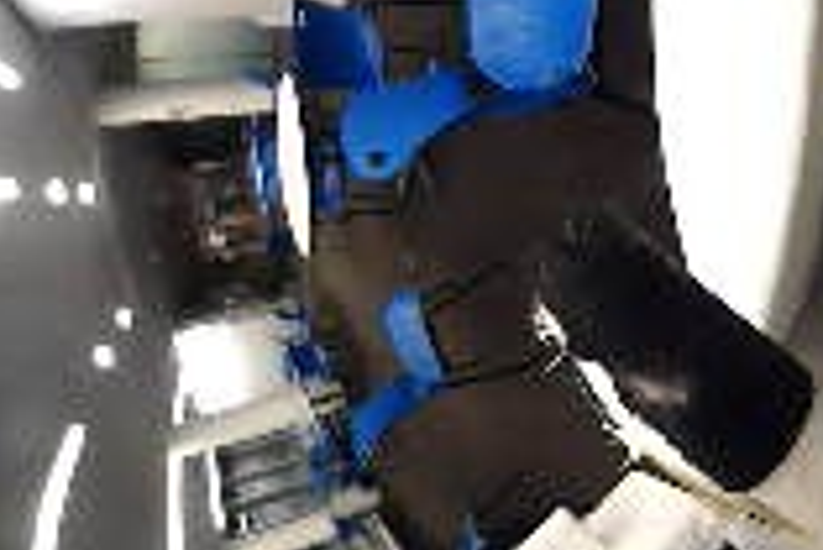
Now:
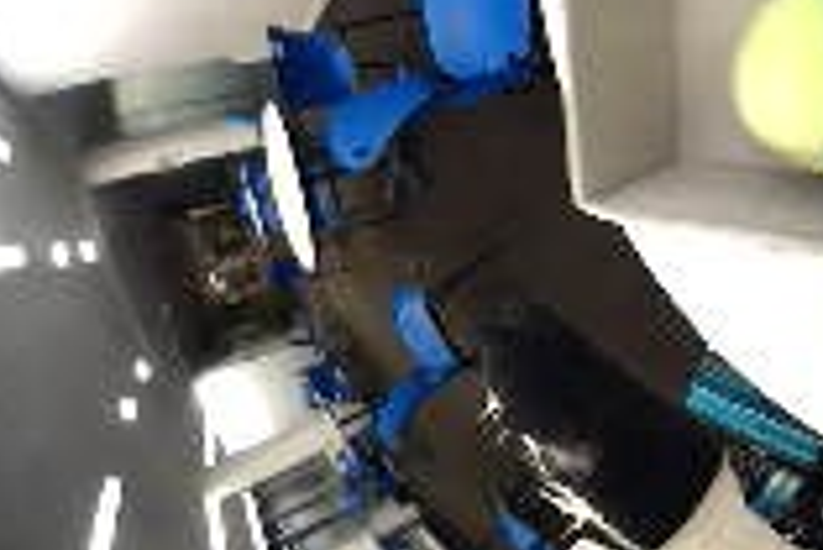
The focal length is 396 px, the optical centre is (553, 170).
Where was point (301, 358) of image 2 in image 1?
[285, 328]
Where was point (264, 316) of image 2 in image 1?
[256, 282]
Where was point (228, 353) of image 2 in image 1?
[214, 309]
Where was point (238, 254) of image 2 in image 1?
[238, 212]
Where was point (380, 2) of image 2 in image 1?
out of view
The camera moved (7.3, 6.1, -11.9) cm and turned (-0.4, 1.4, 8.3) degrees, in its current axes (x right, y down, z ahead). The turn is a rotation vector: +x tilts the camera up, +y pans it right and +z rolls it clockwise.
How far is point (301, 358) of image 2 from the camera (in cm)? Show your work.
Same point in image 1: (285, 328)
Lens distortion: too large to triangulate
Depth ≈ 527.7 cm
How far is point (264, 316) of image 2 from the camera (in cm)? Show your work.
Same point in image 1: (256, 282)
Lens distortion: too large to triangulate
Depth ≈ 556.4 cm
